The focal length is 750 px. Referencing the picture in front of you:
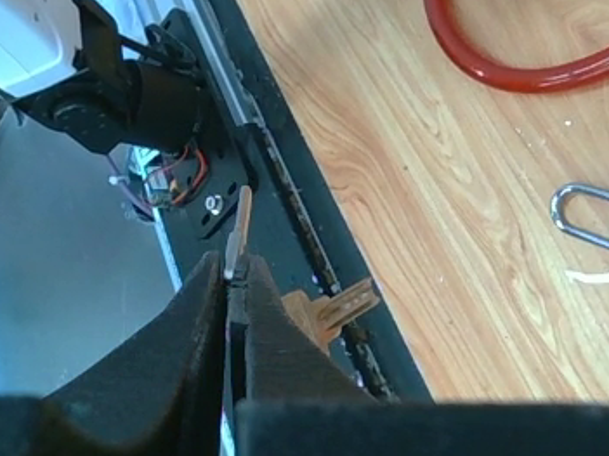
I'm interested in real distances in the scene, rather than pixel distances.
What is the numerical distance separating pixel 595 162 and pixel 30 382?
1.972ft

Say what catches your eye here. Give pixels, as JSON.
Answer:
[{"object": "thin key", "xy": [240, 224]}]

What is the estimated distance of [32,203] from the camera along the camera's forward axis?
2.602 feet

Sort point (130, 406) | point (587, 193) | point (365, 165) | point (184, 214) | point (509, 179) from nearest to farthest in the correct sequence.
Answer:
point (130, 406)
point (587, 193)
point (509, 179)
point (365, 165)
point (184, 214)

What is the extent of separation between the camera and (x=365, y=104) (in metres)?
0.452

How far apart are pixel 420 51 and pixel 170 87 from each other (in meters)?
0.195

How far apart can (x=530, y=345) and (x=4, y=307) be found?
2.065 ft

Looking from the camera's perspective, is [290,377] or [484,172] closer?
[290,377]

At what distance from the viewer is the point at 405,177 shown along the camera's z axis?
0.424 metres

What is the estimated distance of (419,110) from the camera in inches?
16.59

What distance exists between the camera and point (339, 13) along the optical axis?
1.567 ft

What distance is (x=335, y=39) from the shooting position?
47.7 cm

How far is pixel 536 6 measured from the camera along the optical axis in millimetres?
374

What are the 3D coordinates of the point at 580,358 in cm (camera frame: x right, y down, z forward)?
(12.2, 5.7, 34.1)

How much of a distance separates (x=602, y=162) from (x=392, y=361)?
0.529 feet

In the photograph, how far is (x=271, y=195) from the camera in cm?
50.6

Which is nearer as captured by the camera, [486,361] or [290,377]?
[290,377]

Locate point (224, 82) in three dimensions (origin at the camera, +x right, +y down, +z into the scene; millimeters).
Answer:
(-61, -111, 560)
